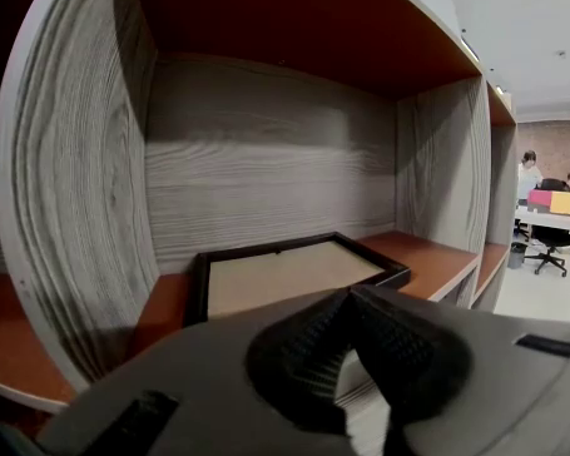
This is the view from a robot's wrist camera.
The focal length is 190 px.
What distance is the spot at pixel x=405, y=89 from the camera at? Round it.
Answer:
16 centimeters.
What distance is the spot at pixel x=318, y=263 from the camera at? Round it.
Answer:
16 centimeters.
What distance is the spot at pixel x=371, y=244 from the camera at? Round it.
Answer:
21 centimeters.
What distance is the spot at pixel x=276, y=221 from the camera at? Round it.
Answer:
19 centimeters.
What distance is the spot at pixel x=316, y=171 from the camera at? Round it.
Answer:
19 centimeters.
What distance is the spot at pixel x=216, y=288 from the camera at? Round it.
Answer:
15 centimeters.
